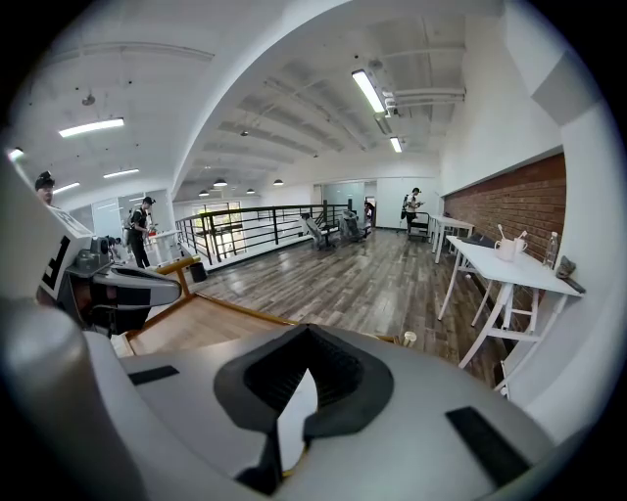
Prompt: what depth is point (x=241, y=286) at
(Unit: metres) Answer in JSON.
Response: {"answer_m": 1.82}

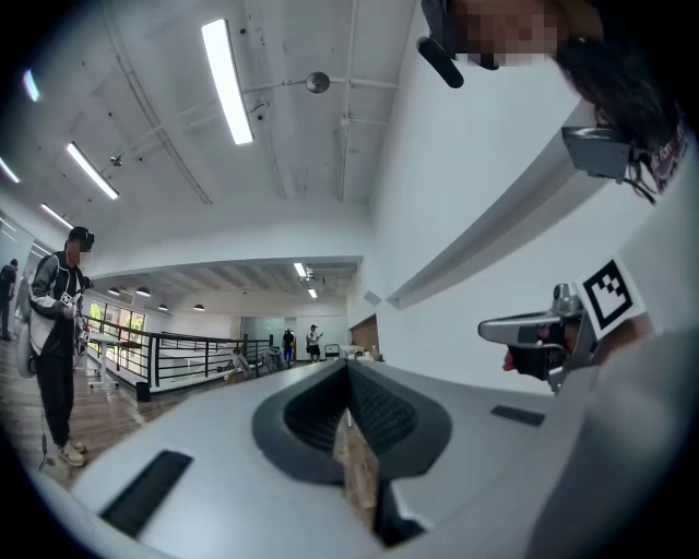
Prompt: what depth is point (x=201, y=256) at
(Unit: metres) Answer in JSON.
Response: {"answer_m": 2.04}

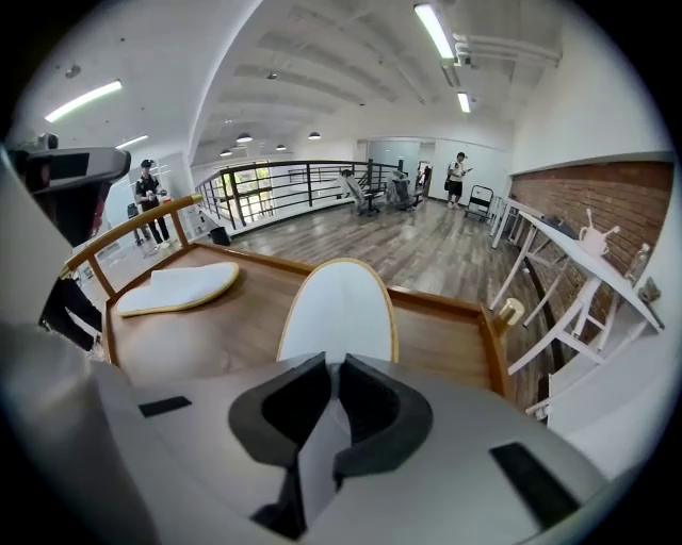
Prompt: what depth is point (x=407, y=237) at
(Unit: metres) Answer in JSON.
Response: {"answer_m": 2.02}

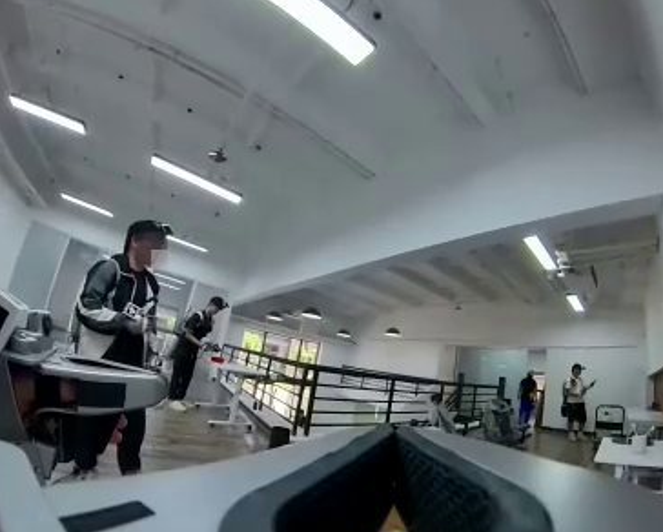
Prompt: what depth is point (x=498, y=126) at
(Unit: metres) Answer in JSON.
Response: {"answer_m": 1.92}

